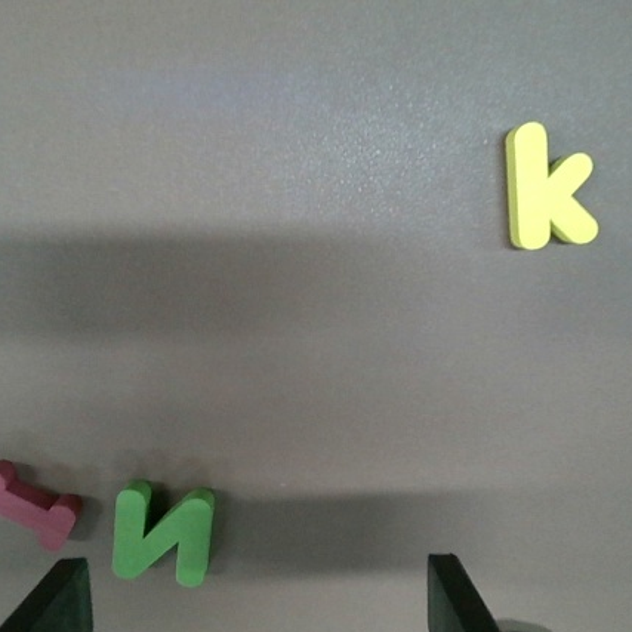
range to the small green foam letter at pixel (184, 529) from gripper tips - 3 cm.
